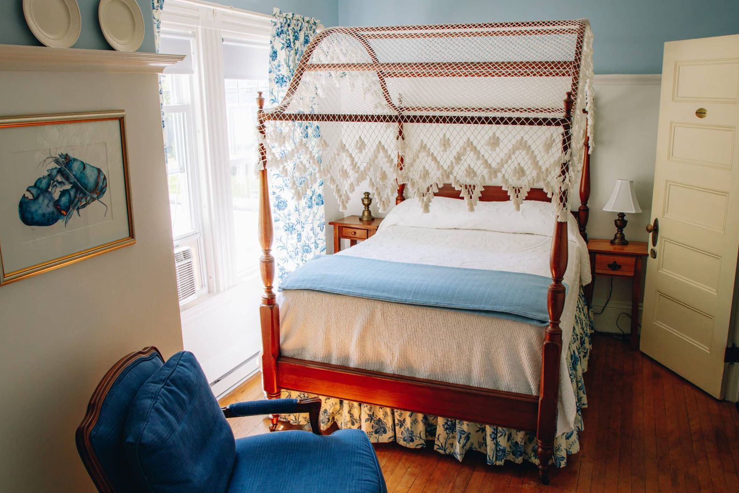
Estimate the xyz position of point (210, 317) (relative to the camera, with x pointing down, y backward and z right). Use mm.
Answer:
(414, -3517, -929)

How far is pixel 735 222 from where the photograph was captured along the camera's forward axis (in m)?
3.16

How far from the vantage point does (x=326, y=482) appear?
196 cm

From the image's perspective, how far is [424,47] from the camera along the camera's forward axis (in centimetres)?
357

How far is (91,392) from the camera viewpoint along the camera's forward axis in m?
2.09

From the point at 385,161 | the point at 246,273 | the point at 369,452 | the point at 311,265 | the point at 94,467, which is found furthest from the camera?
the point at 246,273

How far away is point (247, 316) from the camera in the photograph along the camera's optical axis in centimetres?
390

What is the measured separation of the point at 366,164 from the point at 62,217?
1.20 meters

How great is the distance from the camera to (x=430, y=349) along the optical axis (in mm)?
2749

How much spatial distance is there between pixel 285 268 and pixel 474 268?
1548 millimetres

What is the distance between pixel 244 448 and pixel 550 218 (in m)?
2.61

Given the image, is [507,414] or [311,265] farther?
[311,265]

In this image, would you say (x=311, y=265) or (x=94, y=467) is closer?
(x=94, y=467)

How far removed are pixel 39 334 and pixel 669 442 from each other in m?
2.86

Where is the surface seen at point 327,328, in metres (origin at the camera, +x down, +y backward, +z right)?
(0.40, -2.94, -0.21)

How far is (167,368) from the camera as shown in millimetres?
1984

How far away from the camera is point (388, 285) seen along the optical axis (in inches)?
112

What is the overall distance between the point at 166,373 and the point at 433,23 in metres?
3.52

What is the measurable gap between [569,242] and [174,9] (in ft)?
8.55

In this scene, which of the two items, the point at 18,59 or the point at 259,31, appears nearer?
the point at 18,59

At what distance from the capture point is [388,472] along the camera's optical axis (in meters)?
2.81

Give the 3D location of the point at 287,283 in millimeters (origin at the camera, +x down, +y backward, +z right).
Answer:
(188, -3039, -418)

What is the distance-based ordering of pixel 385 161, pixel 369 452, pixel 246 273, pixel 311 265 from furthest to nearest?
pixel 246 273
pixel 311 265
pixel 385 161
pixel 369 452
